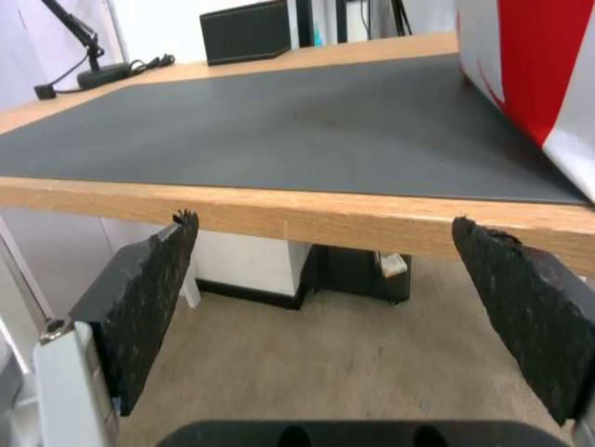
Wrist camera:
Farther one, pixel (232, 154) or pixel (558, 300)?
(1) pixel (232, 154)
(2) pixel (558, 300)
1
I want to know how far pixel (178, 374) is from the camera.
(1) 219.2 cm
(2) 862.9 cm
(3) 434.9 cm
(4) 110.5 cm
4
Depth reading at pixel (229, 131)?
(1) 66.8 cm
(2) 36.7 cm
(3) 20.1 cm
2
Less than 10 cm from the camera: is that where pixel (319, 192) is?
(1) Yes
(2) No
2
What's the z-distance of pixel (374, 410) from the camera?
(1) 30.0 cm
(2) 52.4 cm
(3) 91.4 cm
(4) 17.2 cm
3
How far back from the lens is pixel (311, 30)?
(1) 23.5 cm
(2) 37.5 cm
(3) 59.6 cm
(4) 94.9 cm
4
